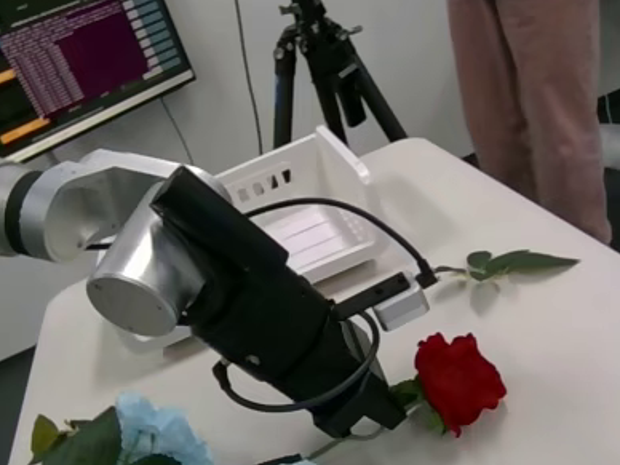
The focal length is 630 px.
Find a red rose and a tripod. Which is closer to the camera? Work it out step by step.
Red rose: at (457, 381), depth ≈ 52.1 cm
Tripod: at (341, 83), depth ≈ 121.0 cm
Comparison: 52.1 < 121.0
Closer to the camera: red rose
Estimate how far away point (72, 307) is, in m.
1.039
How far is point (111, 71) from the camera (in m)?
2.026
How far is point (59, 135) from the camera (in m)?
1.983
